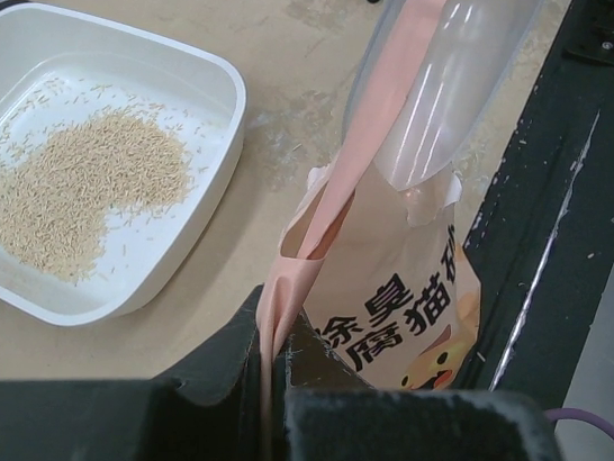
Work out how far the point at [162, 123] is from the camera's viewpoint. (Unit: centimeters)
~48.5 centimeters
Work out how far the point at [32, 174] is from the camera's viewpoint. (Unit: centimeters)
~48.1 centimeters
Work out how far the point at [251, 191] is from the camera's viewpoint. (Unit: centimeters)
~44.0 centimeters
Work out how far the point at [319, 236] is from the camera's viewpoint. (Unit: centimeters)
~9.6 centimeters
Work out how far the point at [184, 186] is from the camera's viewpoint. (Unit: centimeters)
~44.9 centimeters
